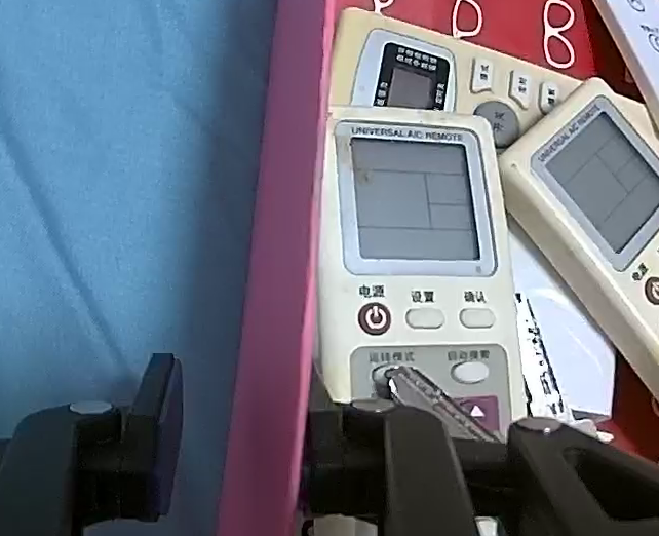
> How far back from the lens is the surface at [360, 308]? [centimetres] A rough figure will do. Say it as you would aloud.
eighteen centimetres
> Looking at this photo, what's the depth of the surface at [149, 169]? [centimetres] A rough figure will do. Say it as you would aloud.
twenty-three centimetres
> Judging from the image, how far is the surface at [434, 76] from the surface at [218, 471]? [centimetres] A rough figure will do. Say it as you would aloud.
thirteen centimetres
